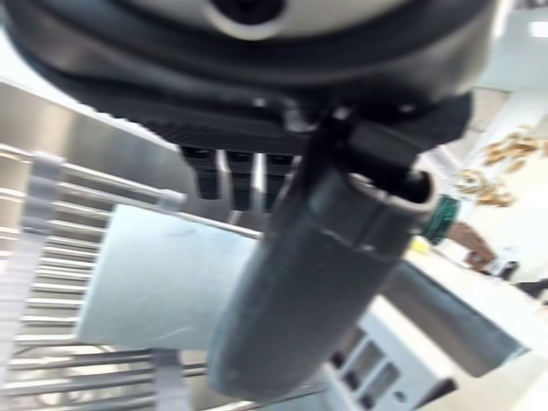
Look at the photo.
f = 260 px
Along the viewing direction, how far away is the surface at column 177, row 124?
60 mm.
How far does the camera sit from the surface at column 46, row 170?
162 mm.
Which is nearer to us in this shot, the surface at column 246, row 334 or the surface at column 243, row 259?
The surface at column 246, row 334.
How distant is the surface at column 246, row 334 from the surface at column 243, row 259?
59 mm.
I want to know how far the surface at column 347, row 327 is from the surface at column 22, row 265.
158 mm.
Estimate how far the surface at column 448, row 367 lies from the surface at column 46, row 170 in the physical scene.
267 mm.
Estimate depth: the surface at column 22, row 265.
129 mm.
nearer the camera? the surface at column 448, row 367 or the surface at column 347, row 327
The surface at column 347, row 327.
